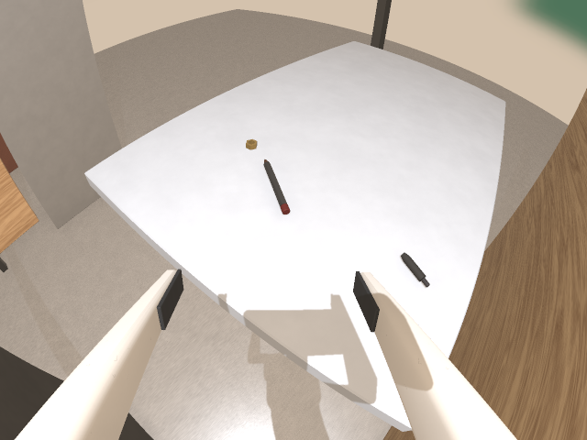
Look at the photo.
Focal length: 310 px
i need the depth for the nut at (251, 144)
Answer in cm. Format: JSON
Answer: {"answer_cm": 45.4}
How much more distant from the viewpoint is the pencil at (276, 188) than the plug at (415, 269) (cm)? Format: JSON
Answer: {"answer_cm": 6.8}
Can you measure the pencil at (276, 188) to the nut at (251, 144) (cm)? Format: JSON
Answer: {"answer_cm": 10.6}
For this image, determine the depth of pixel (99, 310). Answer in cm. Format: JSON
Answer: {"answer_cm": 106.7}
